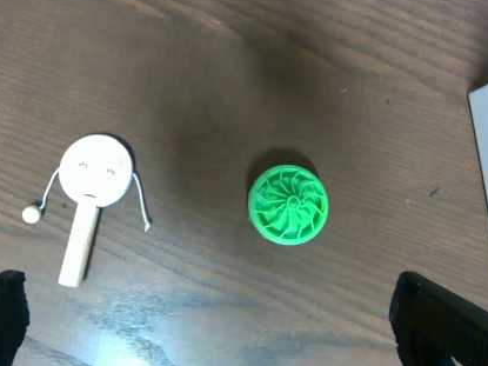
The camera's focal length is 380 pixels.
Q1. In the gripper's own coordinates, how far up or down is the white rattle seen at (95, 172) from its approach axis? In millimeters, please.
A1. Move the gripper 53 mm down.

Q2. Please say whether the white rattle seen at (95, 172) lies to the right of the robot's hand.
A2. No

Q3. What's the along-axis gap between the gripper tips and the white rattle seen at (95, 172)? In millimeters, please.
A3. I'd say 161 mm.

